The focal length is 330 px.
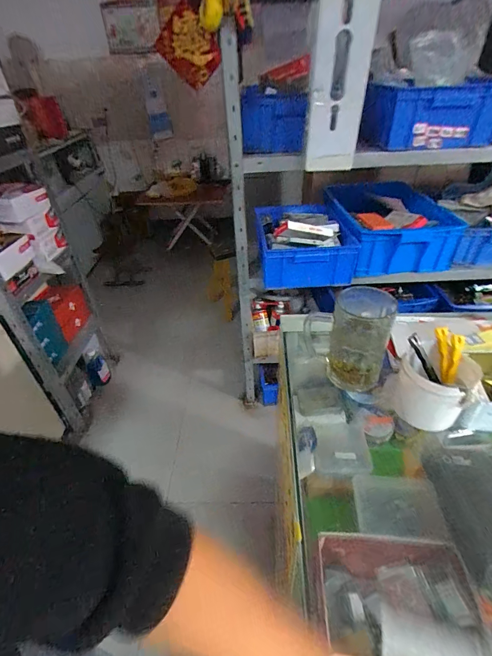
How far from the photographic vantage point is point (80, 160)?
2.385 meters

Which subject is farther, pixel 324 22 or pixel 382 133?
pixel 382 133

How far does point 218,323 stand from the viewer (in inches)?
79.23

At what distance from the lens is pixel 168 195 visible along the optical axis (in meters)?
2.636

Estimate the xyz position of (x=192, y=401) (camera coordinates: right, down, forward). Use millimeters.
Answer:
(-290, 398, 1797)

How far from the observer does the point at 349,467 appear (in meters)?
0.619

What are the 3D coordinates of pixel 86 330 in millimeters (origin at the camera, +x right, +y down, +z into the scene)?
(-730, 13, 1527)

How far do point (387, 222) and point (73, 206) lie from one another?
7.426ft

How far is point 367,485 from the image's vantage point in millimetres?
597

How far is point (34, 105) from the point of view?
5.930 feet

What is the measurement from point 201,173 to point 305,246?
1.889m

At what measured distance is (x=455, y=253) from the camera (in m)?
1.101

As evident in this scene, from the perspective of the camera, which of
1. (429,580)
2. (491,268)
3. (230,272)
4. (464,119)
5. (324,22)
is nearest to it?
(429,580)

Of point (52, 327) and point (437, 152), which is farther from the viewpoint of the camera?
point (52, 327)

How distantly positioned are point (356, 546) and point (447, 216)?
101.1 centimetres

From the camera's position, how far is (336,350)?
49.7 cm

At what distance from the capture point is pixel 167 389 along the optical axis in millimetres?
1827

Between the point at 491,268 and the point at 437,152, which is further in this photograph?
the point at 491,268

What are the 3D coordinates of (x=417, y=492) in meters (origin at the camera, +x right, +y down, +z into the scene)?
(0.294, 0.281, 0.571)

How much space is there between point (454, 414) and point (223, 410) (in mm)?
1360

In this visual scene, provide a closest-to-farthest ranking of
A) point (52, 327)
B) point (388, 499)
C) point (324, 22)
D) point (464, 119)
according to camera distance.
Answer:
1. point (388, 499)
2. point (324, 22)
3. point (464, 119)
4. point (52, 327)

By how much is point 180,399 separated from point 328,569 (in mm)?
1352

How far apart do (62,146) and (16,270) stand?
55.45 inches
